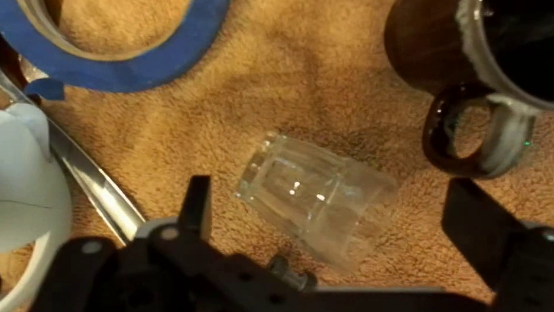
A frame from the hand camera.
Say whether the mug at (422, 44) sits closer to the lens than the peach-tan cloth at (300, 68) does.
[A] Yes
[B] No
[A]

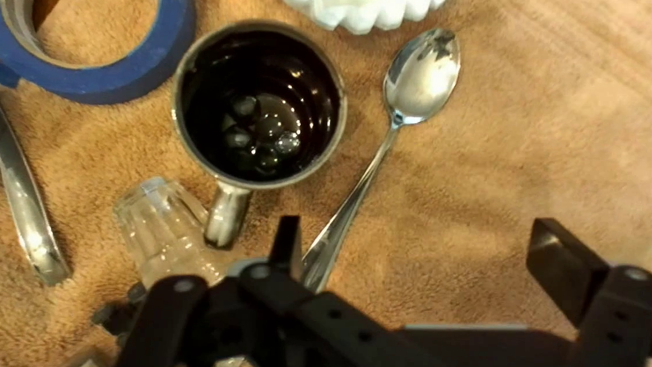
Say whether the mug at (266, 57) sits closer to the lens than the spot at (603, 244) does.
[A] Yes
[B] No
[A]

